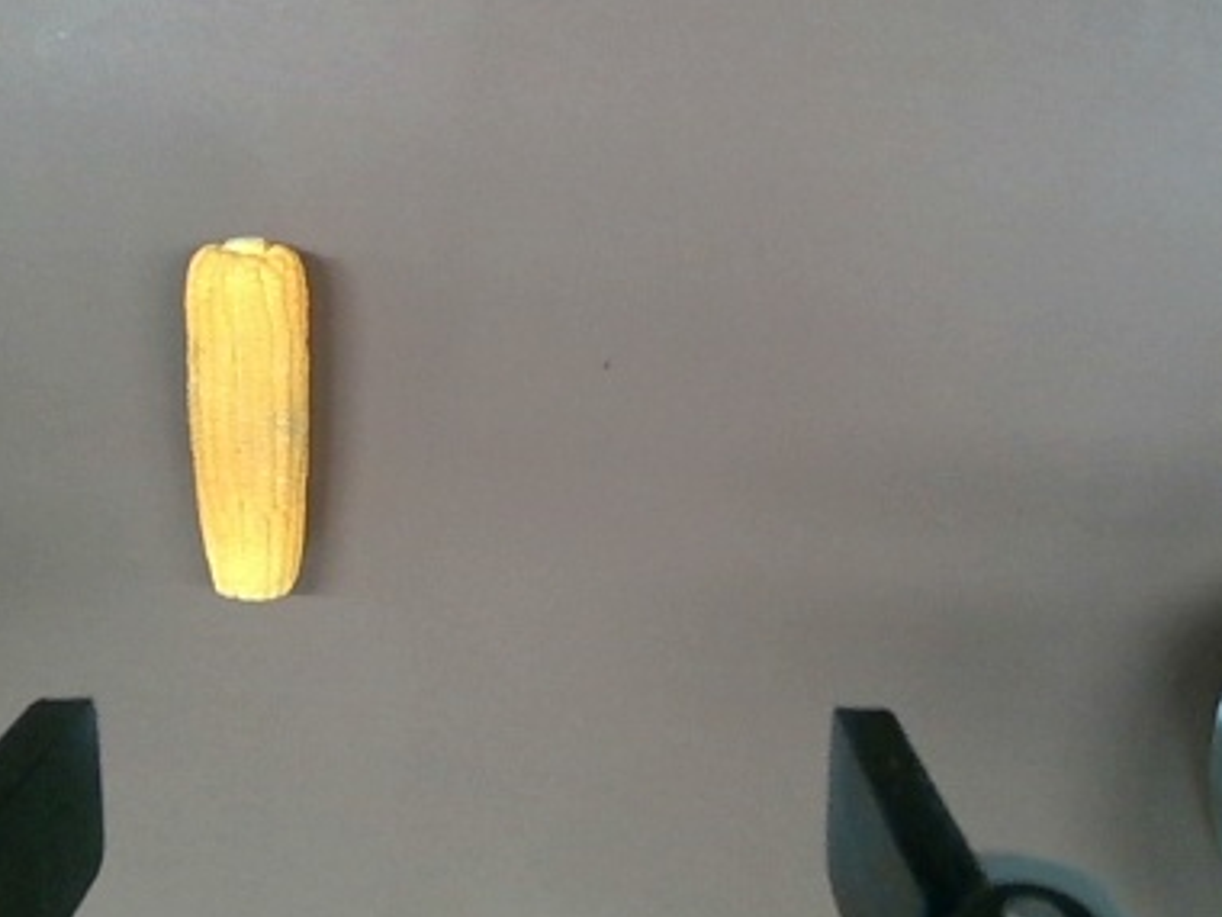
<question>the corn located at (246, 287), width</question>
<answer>4.8 centimetres, roughly.</answer>
